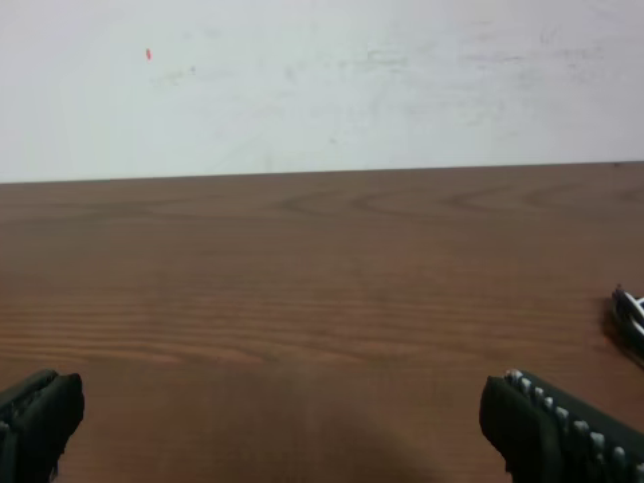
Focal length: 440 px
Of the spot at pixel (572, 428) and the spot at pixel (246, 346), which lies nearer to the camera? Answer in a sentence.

When the spot at pixel (572, 428) and the spot at pixel (246, 346) are compared by distance to the camera, the closer is the spot at pixel (572, 428).

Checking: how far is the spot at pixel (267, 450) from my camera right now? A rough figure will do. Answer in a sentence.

In camera coordinates, the spot at pixel (267, 450) has a depth of 260 millimeters.

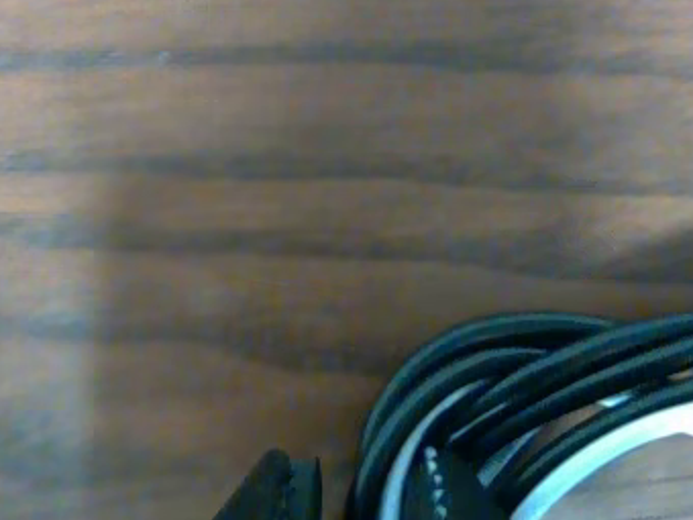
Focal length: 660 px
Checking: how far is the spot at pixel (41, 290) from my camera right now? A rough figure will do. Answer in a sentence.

In camera coordinates, the spot at pixel (41, 290) has a depth of 96 millimeters.

